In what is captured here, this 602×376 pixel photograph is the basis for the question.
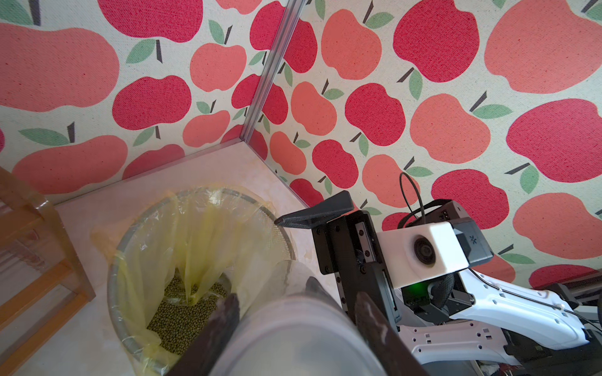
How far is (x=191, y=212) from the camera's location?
324 mm

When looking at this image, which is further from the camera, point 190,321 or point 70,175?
point 70,175

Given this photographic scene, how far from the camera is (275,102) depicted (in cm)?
79.7

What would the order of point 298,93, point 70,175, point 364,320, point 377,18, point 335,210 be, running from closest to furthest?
1. point 364,320
2. point 335,210
3. point 70,175
4. point 377,18
5. point 298,93

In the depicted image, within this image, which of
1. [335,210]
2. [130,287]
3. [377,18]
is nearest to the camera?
[335,210]

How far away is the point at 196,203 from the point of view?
323 mm

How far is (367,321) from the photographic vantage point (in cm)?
7.9

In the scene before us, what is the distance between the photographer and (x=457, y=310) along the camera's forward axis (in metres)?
0.22

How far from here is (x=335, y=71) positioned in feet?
2.10

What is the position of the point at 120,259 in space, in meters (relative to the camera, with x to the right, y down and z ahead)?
(-0.196, 0.079, 0.233)

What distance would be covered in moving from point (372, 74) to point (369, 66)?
20 millimetres

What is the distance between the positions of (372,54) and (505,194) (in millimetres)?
485

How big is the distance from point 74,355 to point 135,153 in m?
0.40

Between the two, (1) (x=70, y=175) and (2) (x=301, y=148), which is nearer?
(1) (x=70, y=175)

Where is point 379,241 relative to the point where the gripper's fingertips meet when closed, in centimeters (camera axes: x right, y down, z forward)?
(7.7, 0.0, 10.2)

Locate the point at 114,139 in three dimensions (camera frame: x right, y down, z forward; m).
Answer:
(-0.423, -0.096, 0.486)

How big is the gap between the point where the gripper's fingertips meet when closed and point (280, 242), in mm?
272

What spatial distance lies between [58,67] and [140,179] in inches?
11.51

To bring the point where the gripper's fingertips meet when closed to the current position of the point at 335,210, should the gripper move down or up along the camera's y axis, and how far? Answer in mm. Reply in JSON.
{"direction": "up", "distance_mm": 28}

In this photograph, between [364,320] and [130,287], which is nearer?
[364,320]

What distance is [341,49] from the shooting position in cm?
61.1

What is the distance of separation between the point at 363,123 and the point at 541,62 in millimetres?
372

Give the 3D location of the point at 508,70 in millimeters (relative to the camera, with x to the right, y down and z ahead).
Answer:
(456, -229, 452)

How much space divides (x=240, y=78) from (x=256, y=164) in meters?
0.29

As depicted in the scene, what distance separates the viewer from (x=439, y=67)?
1.671 feet

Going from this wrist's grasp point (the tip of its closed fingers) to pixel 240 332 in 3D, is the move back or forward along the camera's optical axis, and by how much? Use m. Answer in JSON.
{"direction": "back", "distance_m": 0.023}

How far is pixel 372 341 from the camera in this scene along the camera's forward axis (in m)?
0.07
